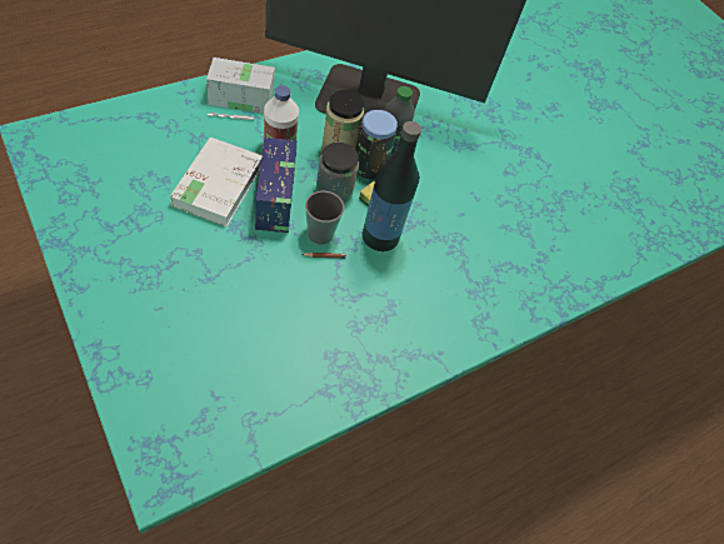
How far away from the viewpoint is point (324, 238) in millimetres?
1231

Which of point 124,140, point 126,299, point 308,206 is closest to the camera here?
point 126,299

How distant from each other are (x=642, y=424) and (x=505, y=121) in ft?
3.360

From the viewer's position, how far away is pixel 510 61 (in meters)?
1.634

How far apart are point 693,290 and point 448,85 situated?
134.0 cm

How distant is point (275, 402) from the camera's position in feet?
3.516

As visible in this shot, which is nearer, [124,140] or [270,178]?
[270,178]

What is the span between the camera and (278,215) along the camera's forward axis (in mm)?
1209

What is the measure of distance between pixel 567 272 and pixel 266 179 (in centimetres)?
62.3

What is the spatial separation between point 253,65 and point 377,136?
0.349m

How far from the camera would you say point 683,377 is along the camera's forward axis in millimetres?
2031

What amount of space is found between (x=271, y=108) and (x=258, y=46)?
145.8cm

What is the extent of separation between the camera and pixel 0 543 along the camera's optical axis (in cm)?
151.4

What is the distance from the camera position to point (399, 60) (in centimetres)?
136.9

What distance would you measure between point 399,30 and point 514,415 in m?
1.131

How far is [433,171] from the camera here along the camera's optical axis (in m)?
1.396

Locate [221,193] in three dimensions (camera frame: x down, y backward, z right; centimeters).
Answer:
(-15.3, -124.6, -27.2)

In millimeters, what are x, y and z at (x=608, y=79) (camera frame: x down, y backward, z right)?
(-491, -1651, 628)

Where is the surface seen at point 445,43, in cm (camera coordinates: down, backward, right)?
(-46.4, -130.5, 16.9)

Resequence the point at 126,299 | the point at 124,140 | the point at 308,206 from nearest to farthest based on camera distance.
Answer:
the point at 126,299 < the point at 308,206 < the point at 124,140

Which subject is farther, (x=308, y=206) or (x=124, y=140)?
(x=124, y=140)

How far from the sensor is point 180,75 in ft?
7.925

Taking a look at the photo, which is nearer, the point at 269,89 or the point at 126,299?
the point at 126,299
